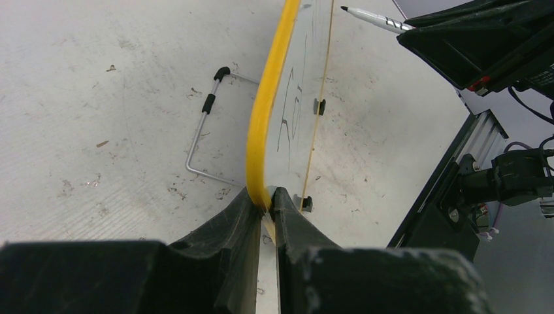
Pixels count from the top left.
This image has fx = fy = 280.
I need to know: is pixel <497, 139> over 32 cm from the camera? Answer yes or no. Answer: Yes
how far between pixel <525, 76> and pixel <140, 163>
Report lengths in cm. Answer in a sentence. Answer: The Euclidean distance from pixel <525, 76> to pixel <140, 163> measures 38.2 cm.
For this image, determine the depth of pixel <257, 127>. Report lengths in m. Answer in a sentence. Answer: The range from the camera to pixel <257, 127> is 0.092 m.
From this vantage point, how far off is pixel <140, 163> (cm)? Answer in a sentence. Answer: From the lens, pixel <140, 163> is about 30.8 cm away.
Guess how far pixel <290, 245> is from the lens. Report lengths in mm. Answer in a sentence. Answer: Pixel <290, 245> has a depth from the camera of 74 mm.
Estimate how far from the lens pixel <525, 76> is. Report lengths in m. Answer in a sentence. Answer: The camera sees pixel <525, 76> at a depth of 0.247 m.
